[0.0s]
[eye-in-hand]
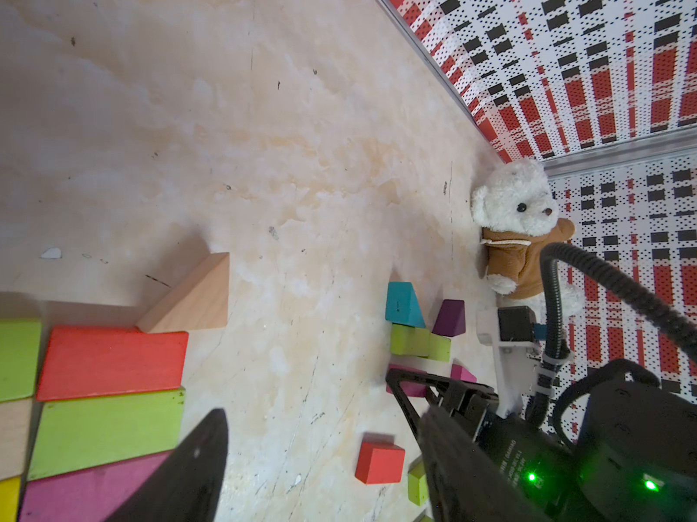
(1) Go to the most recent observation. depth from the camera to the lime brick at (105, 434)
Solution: Approximately 141 millimetres
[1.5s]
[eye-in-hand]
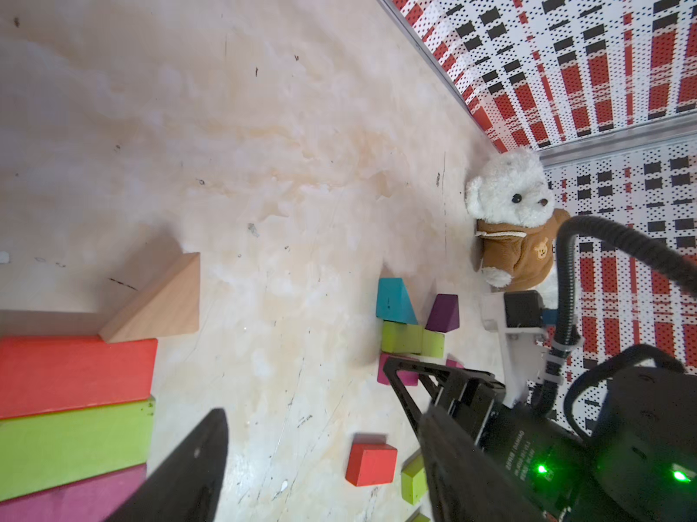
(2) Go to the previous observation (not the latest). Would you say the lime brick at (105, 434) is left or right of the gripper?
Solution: Left
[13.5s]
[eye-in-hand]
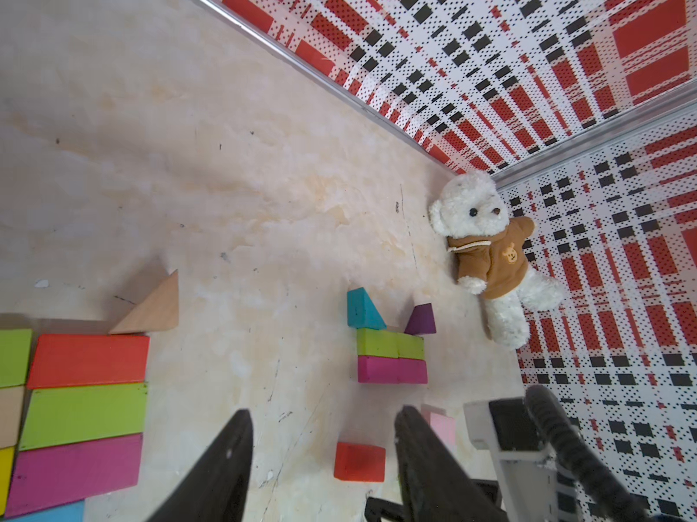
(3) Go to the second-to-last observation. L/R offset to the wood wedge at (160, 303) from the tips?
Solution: Left 81 millimetres
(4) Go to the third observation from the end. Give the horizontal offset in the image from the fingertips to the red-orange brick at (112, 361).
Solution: Left 104 millimetres
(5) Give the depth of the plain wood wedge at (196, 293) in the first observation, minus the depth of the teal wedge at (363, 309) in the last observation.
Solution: -185 millimetres
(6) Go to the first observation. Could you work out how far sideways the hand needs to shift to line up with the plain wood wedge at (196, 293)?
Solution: Left 69 millimetres
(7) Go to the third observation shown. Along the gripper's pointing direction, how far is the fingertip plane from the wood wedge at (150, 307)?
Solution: Approximately 107 millimetres
